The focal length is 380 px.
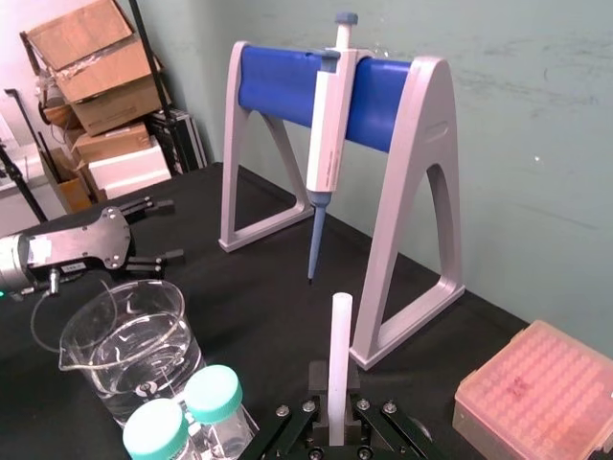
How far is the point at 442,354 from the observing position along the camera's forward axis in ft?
1.24

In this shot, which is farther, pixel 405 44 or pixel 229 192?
pixel 405 44

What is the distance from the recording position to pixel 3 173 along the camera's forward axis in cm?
104.9

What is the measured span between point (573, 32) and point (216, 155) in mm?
1365

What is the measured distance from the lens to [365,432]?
0.14 meters

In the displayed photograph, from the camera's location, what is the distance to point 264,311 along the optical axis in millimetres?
451

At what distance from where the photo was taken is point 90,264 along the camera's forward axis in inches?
15.38

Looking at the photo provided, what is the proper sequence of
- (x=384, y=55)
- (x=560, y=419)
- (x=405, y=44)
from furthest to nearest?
(x=384, y=55)
(x=405, y=44)
(x=560, y=419)

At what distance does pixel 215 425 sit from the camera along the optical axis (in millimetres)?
228

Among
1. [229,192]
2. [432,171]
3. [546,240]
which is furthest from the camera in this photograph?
[546,240]

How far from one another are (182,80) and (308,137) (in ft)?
2.82

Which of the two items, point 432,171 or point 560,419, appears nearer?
point 560,419

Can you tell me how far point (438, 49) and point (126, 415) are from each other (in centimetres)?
68.0

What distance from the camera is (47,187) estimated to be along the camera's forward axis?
3.647 feet

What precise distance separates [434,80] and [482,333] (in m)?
0.27

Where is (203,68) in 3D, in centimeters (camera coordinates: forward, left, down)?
(137.8, 39.2, -61.6)

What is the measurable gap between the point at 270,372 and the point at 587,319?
56.8 centimetres

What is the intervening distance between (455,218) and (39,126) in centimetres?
253.6

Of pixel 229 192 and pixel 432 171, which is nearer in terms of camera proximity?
pixel 432 171

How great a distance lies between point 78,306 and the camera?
49.5 centimetres

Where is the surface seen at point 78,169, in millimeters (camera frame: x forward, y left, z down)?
(1592, 988, -285)

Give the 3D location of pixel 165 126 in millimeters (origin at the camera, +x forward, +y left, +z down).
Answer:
(1618, 625, -470)

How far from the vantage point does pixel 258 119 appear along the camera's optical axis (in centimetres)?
126.1
